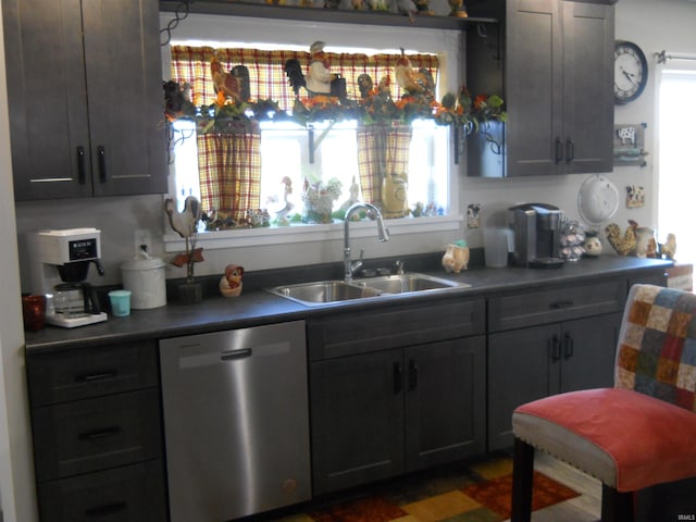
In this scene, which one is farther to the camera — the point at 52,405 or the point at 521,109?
the point at 521,109

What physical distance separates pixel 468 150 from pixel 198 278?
162 cm

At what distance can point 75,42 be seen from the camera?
2.65m

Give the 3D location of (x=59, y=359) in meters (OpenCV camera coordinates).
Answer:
(-0.97, 0.33, 2.43)

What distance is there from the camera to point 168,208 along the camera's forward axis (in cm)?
308

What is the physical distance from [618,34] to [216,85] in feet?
8.35

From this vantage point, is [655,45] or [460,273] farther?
[655,45]

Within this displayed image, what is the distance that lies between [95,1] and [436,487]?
243 cm

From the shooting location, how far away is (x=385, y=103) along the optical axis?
3416mm

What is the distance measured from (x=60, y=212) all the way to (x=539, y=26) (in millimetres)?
2450

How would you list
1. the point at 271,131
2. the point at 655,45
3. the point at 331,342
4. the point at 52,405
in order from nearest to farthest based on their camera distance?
1. the point at 52,405
2. the point at 331,342
3. the point at 271,131
4. the point at 655,45

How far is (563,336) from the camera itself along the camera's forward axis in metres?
3.49

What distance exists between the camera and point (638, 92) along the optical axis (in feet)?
14.4

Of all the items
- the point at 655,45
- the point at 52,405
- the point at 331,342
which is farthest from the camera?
the point at 655,45

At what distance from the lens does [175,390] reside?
8.60ft

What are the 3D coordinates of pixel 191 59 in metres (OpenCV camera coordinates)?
(-0.69, -0.89, 3.20)

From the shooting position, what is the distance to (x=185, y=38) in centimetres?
313

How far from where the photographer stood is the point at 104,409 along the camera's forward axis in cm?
252

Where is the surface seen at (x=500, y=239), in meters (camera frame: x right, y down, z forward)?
(0.81, -0.11, 3.83)

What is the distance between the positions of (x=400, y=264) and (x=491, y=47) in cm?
119

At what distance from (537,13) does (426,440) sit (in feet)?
7.10

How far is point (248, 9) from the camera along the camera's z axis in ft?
10.4

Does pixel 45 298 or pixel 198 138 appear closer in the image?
pixel 45 298
